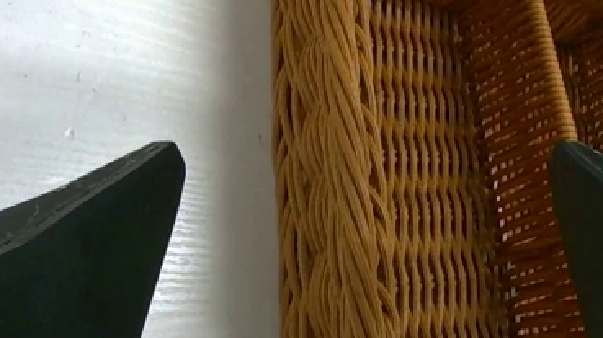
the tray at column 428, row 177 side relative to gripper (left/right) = Right.
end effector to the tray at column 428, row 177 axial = 2.3 inches.
